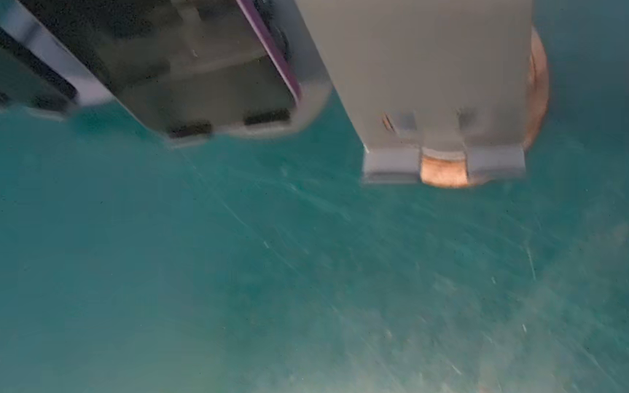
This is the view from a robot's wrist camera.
What's the distance to the surface at (119, 392) from the camera position? Answer in centimetres. Return JSON.

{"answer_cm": 30.4}

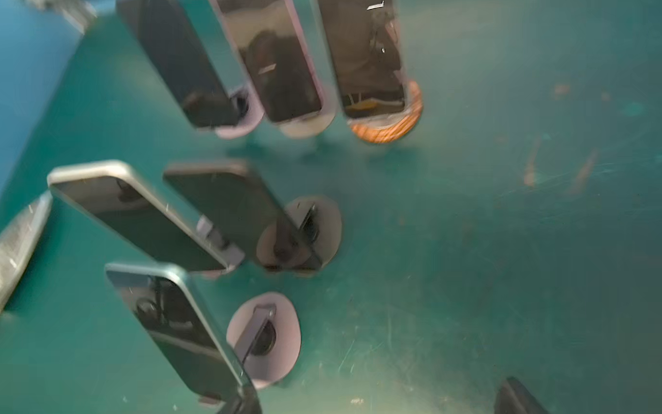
What's the distance to the surface at (388, 25) from the camera position? Answer in centimetres. Return JSON.

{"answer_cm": 28.6}

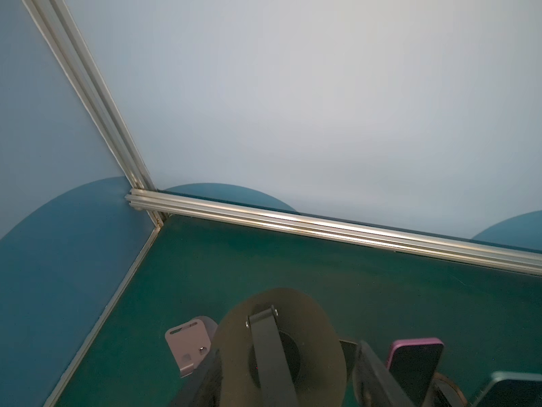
What's the distance to the surface at (431, 93) from the camera position? Answer in centimetres. Return JSON.

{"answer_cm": 32.3}

